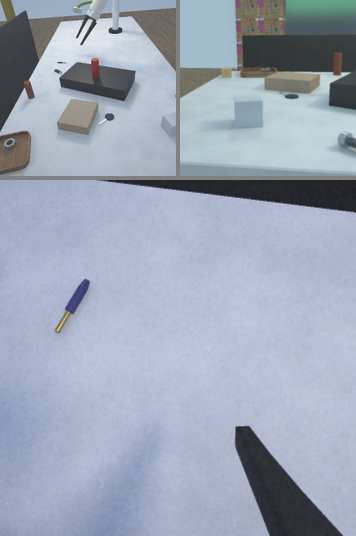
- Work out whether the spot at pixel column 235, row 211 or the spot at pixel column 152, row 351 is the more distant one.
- The spot at pixel column 235, row 211.
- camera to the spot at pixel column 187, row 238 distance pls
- ~24.1 cm.
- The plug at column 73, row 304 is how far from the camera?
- ~21.6 cm.
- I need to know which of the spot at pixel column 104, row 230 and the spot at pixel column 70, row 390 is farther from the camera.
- The spot at pixel column 104, row 230.
